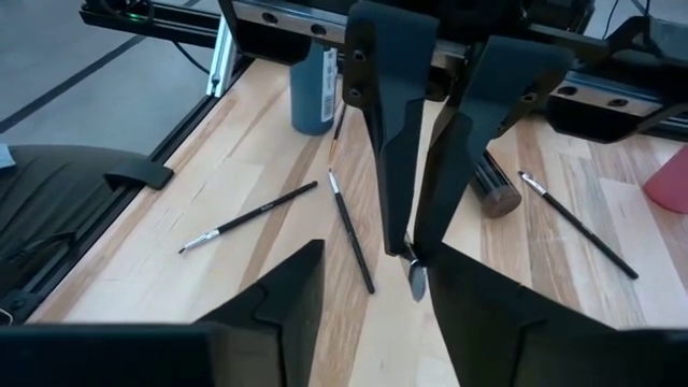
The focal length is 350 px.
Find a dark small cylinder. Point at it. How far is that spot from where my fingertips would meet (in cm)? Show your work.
Where the fingertips would meet: pixel (378, 254), depth ≈ 10.9 cm
Dark small cylinder: pixel (496, 191), depth ≈ 32.1 cm
Forward = object depth - fingertip depth = 32.1 - 10.9 = 21.2 cm
Right of the fingertips ≈ 12.9 cm
Down from the fingertips ≈ -2.1 cm
Distance = sqrt(forward^2 + right^2 + down^2) = sqrt(21.2^2 + 12.9^2 + (-2.1)^2) = 24.9 cm
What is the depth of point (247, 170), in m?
0.357
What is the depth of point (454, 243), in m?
0.316
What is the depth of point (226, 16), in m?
0.142
